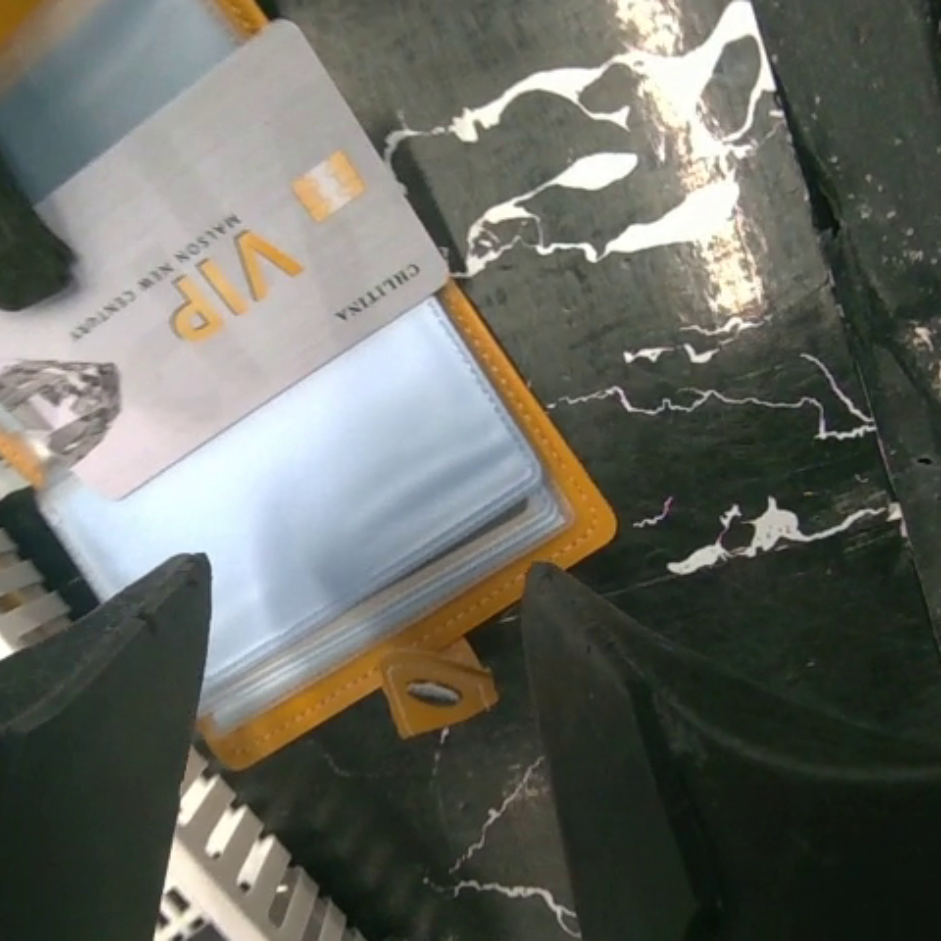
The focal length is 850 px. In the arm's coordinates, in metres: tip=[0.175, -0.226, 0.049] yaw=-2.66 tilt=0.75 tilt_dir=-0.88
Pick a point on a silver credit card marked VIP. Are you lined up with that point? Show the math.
Silver credit card marked VIP: at (206, 295)
Spot straight below the gripper: (385, 548)
Gap right in the image ≈ -0.031 m
Gap up in the image ≈ 0.049 m
Image right, in the arm's axes = (cos(yaw), sin(yaw)) = (cos(-2.66), sin(-2.66)) = (-0.886, -0.463)
Image up, in the arm's axes = (-sin(yaw), cos(yaw)) = (0.463, -0.886)
Move = gap right × image right + gap up × image up = -0.031 × (-0.886, -0.463) + 0.049 × (0.463, -0.886) = (0.050, -0.029) m
Goal = tip + move = (0.175, -0.226) + (0.050, -0.029) = (0.225, -0.255) m
Length of the move = √(0.050² + (-0.029)²) = 0.058 m
Lined up (within 0.02 m)? 0.058 ≥ 0.02, so no
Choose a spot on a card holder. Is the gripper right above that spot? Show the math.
Card holder: at (383, 471)
Spot straight below the gripper: (385, 548)
Gap right in the image ≈ -0.001 m
Gap up in the image ≈ 0.016 m
Image right, in the arm's axes = (cos(yaw), sin(yaw)) = (cos(-2.66), sin(-2.66)) = (-0.886, -0.463)
Image up, in the arm's axes = (-sin(yaw), cos(yaw)) = (0.463, -0.886)
Move = gap right × image right + gap up × image up = -0.001 × (-0.886, -0.463) + 0.016 × (0.463, -0.886) = (0.008, -0.014) m
Goal = tip + move = (0.175, -0.226) + (0.008, -0.014) = (0.183, -0.240) m
Length of the move = √(0.008² + (-0.014)²) = 0.016 m
Lined up (within 0.02 m)? 0.016 < 0.02, so yes
